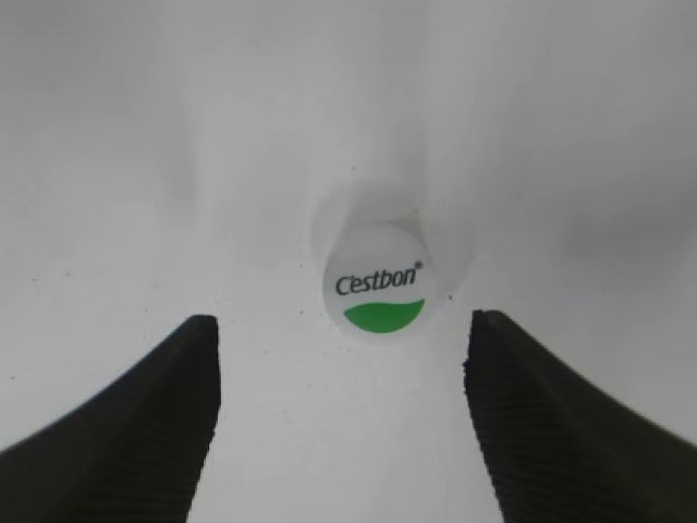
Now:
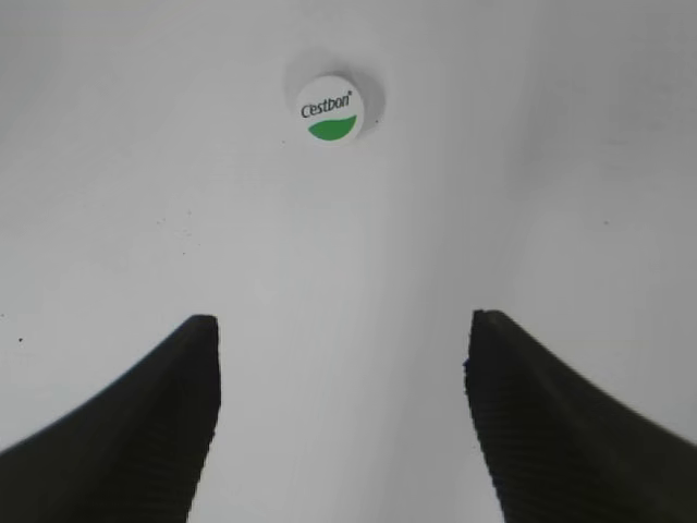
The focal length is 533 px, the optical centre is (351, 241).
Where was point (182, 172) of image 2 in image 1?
[135, 338]
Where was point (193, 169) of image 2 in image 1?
[153, 336]
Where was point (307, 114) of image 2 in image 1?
[345, 291]
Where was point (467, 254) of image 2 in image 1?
hidden
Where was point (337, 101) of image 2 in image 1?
[395, 276]
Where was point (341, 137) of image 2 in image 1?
[394, 330]
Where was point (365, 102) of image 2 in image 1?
[438, 272]
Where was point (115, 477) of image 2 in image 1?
on the gripper
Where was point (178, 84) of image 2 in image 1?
[141, 209]
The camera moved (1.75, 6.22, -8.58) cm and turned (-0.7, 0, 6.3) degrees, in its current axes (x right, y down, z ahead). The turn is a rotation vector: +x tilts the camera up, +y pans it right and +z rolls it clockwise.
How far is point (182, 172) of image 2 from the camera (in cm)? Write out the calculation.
Same point in image 1: (135, 338)
Lens distortion: small
Without the rotation = (135, 338) rotated by (0.7, 0, -6.3) degrees = (147, 354)
Parallax in y = 354 − 172 = 182 px
Pixels from centre = 354 − 241 = 113 px
Depth = (focal length × move down − pixels from centre × move ahead) / parallax = (533 × 6.22 − 113 × (-8.58)) / 182 = (3315.26 − (-969.54)) / 182 = 4284.8 / 182 = 23.5 cm
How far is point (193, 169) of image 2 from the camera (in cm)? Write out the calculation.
Same point in image 1: (153, 336)
Lens distortion: small
Without the rotation = (153, 336) rotated by (0.7, 0, -6.3) degrees = (165, 350)
Parallax in y = 350 − 169 = 181 px
Pixels from centre = 350 − 241 = 109 px
Depth = (focal length × move down − pixels from centre × move ahead) / parallax = (533 × 6.22 − 109 × (-8.58)) / 181 = (3315.26 − (-935.22)) / 181 = 4250.48 / 181 = 23.5 cm
